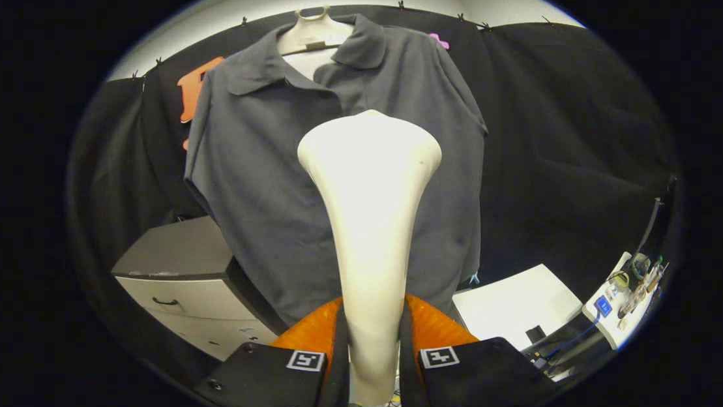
Question: The dark grey polo shirt at (263, 162) is how far from the garment steamer at (371, 227)? Tell me briefly.
Answer: Around 9.0 inches, point to point.

Question: What's the depth to the garment steamer at (371, 227)? Tell me briefly.
Answer: 4.3 inches.

Question: In this image, is the dark grey polo shirt at (263, 162) over 14 inches away from the camera? (yes/no)
Answer: no

Question: Is the point at (372, 227) or is the point at (313, 243) the farther one from the camera? Tell me briefly.
Answer: The point at (313, 243) is farther.

